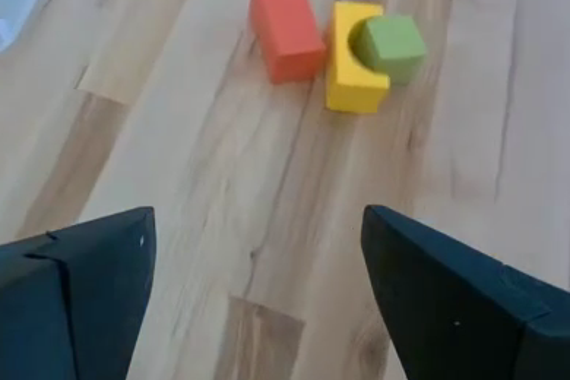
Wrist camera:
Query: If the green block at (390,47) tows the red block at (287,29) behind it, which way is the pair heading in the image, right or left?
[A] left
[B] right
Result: [B]
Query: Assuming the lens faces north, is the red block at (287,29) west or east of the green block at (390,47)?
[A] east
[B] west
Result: [B]
